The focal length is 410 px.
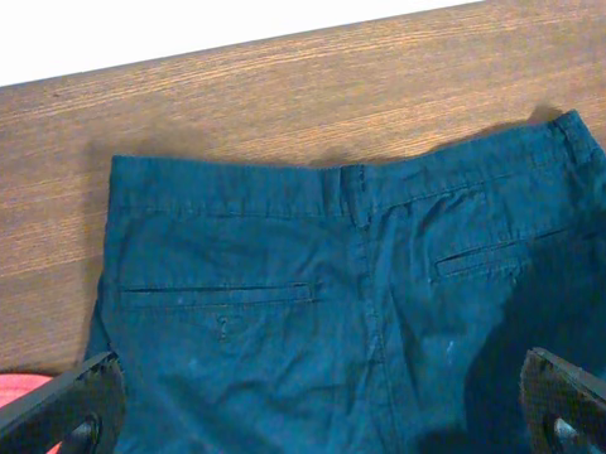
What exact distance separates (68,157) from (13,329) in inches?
5.35

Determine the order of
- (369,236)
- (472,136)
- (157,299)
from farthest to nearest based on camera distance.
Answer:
(472,136), (369,236), (157,299)

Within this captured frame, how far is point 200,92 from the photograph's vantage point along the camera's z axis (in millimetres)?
348

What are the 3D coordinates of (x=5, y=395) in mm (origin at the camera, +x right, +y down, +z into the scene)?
(-210, 119, 299)

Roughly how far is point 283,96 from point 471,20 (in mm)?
198

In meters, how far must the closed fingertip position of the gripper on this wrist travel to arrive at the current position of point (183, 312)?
0.236

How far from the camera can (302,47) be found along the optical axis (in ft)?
1.185

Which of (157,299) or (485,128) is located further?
(485,128)

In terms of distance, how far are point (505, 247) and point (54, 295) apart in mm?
364

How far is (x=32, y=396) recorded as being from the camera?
74 mm

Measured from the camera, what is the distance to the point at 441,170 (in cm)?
35.2

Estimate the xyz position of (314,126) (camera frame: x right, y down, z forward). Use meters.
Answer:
(0.011, -0.086, 0.353)

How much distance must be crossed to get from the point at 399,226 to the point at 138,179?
0.211 meters

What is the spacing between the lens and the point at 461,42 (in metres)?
0.376

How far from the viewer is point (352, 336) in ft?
1.054

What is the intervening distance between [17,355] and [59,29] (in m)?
0.235

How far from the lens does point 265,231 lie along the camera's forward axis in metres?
0.329

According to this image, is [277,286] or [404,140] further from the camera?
[404,140]

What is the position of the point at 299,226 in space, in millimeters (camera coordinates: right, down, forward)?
(-2, 0, 332)

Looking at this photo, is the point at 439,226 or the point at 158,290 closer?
the point at 158,290

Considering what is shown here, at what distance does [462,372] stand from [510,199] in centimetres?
15.4

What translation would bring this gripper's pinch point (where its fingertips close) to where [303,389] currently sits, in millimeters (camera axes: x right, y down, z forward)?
(-4, 89, 216)

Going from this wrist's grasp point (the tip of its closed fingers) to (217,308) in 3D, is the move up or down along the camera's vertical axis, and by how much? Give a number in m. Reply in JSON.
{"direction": "down", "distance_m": 0.027}

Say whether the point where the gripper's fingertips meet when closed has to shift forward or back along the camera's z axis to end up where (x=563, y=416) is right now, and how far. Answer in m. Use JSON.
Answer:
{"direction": "back", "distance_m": 0.019}

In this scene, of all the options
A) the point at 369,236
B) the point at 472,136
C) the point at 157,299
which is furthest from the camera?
the point at 472,136

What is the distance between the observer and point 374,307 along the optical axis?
0.326 m

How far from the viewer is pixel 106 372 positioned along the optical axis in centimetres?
9.1
